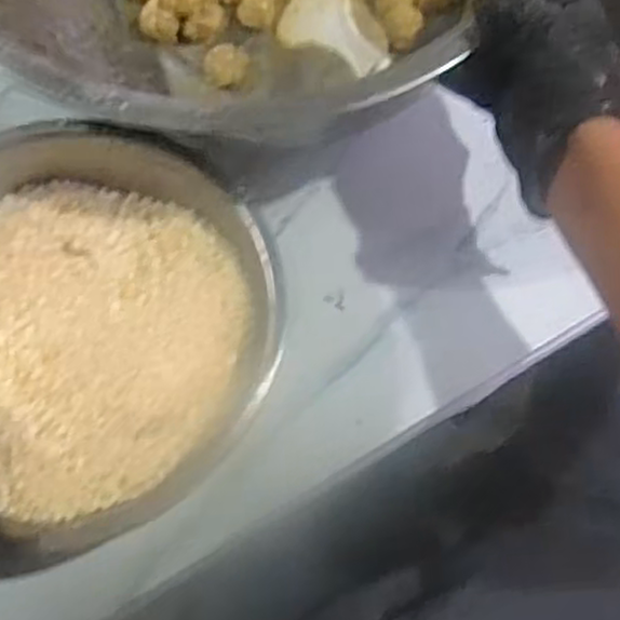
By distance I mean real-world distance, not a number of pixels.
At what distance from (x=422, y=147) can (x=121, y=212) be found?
0.665 ft

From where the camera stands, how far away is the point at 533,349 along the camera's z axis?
1.566 ft

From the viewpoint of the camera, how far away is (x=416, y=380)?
47.5 centimetres

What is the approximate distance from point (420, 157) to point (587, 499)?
0.254 m

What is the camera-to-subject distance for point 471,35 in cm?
42.6

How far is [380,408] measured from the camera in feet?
1.552

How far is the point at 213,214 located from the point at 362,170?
10.7 cm

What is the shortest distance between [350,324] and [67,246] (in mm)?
181

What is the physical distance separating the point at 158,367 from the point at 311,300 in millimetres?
106

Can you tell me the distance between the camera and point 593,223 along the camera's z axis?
36.7 centimetres

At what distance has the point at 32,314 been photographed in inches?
19.88

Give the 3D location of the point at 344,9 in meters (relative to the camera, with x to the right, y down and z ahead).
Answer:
(0.024, -0.195, 0.519)

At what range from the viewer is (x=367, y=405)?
47.5 centimetres

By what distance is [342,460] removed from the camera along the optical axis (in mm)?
468

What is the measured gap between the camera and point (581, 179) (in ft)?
1.210

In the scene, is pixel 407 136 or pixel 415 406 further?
pixel 407 136

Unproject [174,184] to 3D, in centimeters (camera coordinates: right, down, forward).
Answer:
(-8.1, -7.7, 50.3)

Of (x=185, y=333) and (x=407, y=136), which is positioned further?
(x=407, y=136)

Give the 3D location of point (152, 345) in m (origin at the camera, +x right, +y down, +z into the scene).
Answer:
(-0.087, 0.020, 0.466)

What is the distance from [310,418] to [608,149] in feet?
0.751
